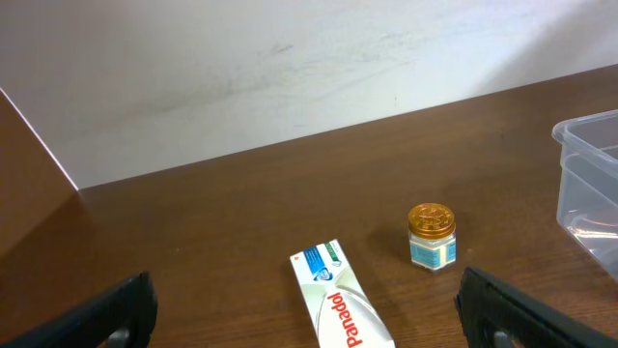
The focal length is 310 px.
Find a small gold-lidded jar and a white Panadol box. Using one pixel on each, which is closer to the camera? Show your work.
Small gold-lidded jar: at (430, 217), depth ≈ 27.7 cm
White Panadol box: at (349, 325), depth ≈ 23.4 cm
Depths: 23.4 < 27.7
Answer: white Panadol box
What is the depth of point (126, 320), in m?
0.079
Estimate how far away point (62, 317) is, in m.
0.066
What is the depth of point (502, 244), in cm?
30.0
